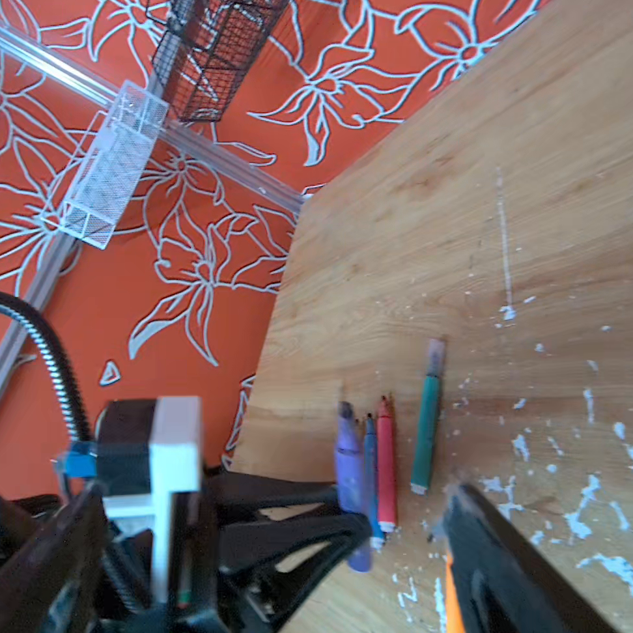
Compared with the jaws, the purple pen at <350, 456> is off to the right.
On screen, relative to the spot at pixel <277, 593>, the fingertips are higher.
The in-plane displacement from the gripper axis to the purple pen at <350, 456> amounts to 4.0 cm to the right and 9.9 cm down.
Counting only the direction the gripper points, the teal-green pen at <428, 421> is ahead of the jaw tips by 23.8 cm.
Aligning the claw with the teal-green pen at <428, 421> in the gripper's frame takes 14.5 cm to the right and 22.4 cm down.
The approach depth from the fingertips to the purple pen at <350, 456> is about 9.6 cm.
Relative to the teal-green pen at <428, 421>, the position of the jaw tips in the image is lower.
